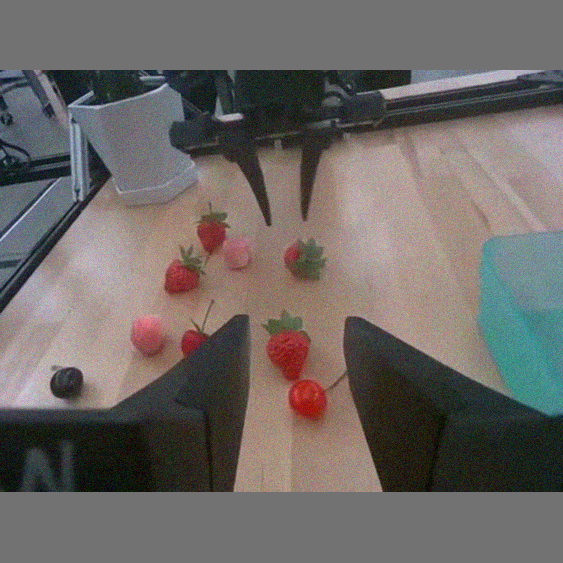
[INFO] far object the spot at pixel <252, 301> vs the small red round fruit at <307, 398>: the spot at pixel <252, 301>
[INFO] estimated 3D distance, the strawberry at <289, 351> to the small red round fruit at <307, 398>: 3.9 centimeters
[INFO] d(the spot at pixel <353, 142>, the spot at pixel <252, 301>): 35.3 centimeters
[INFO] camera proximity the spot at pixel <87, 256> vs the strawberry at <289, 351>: the strawberry at <289, 351>
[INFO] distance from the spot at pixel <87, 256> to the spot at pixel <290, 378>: 32.5 centimeters
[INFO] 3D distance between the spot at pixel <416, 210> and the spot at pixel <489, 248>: 16.6 centimeters
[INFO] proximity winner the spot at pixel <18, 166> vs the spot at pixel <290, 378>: the spot at pixel <290, 378>
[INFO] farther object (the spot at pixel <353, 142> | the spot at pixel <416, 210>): the spot at pixel <353, 142>
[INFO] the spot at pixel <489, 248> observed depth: 27.1 centimeters
